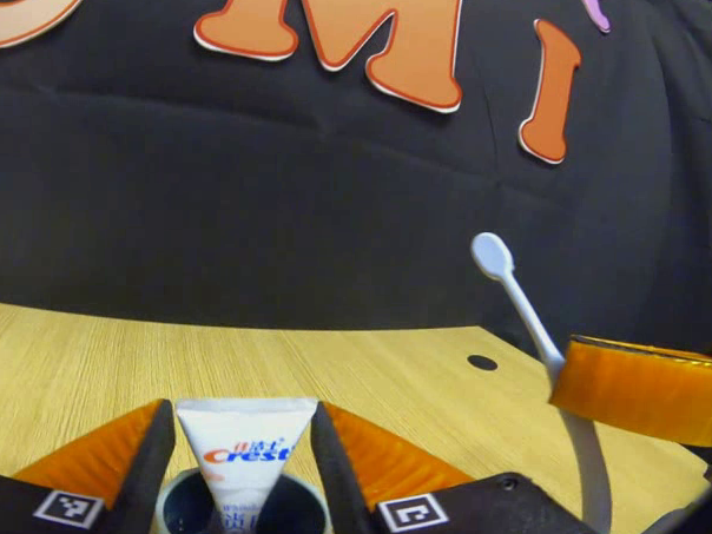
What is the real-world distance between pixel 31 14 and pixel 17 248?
1.170 ft

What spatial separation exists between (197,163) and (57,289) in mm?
268

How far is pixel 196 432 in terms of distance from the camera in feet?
0.34

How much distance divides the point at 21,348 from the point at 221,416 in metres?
0.38

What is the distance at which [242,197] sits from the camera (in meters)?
0.44

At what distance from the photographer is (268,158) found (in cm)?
43.1

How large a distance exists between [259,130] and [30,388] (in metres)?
0.42

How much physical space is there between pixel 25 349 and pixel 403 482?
429 mm

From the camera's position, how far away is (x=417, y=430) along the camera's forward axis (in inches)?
15.58

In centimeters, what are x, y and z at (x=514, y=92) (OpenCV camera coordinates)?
(29.3, -31.4, 53.8)

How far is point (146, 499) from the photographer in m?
0.07

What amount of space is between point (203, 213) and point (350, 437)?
1.254 feet

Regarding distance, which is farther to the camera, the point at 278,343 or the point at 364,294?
the point at 364,294

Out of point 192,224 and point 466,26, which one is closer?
point 192,224

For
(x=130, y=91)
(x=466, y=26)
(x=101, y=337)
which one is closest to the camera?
(x=130, y=91)

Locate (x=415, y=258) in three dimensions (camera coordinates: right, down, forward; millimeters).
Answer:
(94, -13, 585)

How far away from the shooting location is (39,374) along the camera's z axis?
0.27 m

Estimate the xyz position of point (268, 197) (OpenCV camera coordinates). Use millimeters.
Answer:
(-107, -98, 450)

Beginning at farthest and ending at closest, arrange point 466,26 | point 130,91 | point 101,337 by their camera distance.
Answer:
point 466,26 → point 101,337 → point 130,91

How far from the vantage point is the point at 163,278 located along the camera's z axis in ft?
1.42

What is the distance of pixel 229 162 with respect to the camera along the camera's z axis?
413 millimetres

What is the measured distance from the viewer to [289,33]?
0.38 meters

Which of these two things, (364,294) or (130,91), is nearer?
(130,91)
